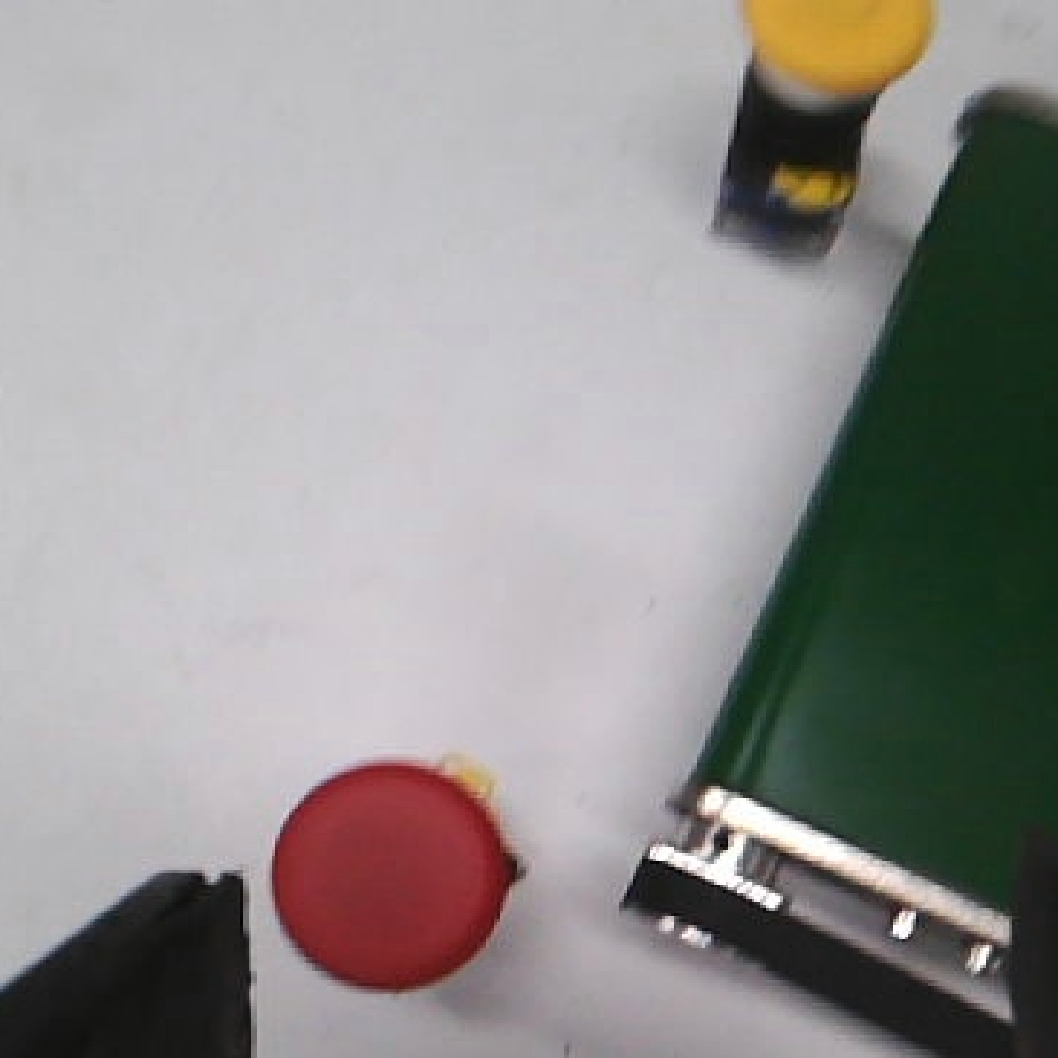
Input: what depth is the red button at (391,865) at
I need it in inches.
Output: 9.1 in.
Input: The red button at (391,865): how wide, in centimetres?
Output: 3.6 cm.
